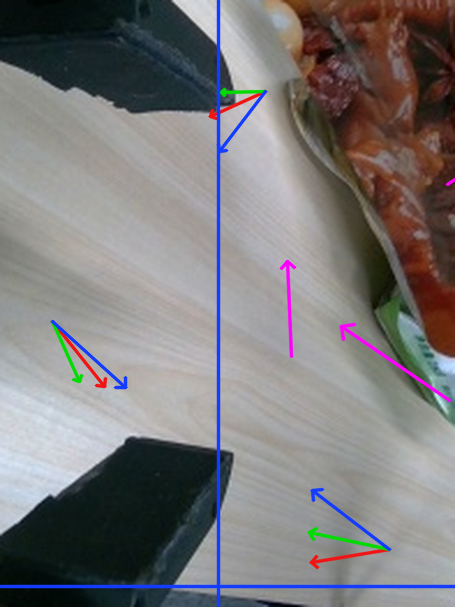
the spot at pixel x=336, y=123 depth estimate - 0.184 m
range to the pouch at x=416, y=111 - 0.168 m
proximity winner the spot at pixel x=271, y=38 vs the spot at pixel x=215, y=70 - the spot at pixel x=215, y=70
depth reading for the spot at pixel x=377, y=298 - 0.282 m
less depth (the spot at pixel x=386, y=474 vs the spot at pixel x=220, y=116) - the spot at pixel x=220, y=116
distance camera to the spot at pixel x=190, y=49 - 0.076 m
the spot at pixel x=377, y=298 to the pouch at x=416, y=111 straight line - 0.132 m
